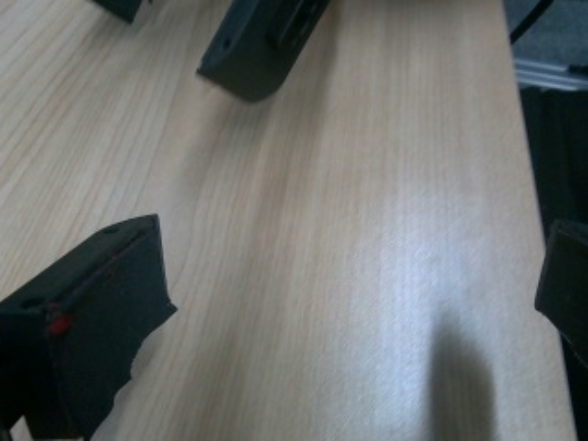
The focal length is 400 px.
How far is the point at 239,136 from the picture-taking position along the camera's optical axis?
0.488 feet

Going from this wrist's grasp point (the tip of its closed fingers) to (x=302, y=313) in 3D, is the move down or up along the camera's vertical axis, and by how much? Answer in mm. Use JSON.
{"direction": "down", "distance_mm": 20}

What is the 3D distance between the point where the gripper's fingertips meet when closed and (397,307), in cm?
2.5

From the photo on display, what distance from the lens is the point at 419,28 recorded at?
0.19 m

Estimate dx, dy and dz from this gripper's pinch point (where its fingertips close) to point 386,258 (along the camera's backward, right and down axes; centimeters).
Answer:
(-1.3, 1.4, 0.5)

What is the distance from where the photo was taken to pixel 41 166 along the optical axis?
0.461ft

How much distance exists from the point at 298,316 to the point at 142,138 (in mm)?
87

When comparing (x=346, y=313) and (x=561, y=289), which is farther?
(x=346, y=313)

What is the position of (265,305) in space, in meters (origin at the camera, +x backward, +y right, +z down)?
(-0.117, -0.008, 0.025)

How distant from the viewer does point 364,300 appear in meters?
0.12

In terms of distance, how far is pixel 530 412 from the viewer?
0.10 metres

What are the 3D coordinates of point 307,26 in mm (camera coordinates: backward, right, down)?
(-110, 4, -54)

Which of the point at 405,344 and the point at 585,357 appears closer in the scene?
the point at 585,357

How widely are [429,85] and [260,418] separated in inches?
5.58

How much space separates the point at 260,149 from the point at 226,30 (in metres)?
0.05

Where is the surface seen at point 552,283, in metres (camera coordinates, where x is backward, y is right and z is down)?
(-0.087, 0.059, 0.014)

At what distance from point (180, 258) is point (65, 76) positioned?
0.321ft

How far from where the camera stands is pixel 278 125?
15.2 centimetres

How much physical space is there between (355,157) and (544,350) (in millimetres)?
86

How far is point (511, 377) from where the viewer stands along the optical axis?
10.7 cm

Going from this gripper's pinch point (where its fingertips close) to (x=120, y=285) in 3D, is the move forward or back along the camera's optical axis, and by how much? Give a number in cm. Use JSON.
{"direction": "back", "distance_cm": 4.6}

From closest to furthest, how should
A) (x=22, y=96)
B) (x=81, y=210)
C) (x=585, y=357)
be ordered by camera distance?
(x=585, y=357) < (x=81, y=210) < (x=22, y=96)

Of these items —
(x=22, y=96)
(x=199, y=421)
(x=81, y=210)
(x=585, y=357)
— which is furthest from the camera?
(x=22, y=96)

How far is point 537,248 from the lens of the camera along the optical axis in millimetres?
128

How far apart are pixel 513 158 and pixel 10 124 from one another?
0.616 ft

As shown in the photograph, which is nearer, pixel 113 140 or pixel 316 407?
pixel 316 407

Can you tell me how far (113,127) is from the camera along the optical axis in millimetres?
150
